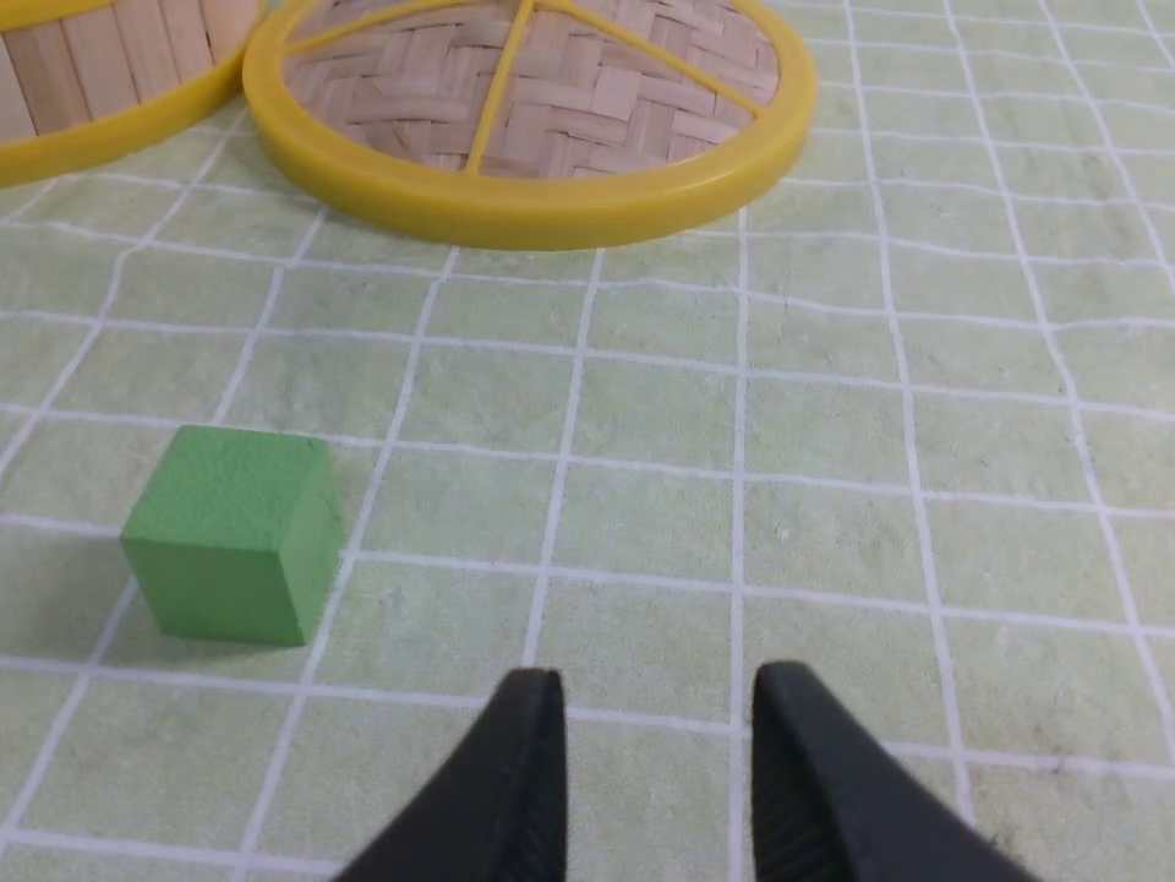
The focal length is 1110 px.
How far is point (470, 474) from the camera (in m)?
0.29
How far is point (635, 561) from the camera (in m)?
0.28
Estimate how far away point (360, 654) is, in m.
0.25
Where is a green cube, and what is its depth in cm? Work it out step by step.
Pixel: (230, 537)
Endpoints: (125, 524), (340, 546)
Apparent span = sqrt((340 - 125)^2 + (546 - 524)^2) = 216 px
Real span ≈ 4.9 cm
Depth = focal length * real span / apparent span = 1110 * 4.9 / 216 = 25.2 cm
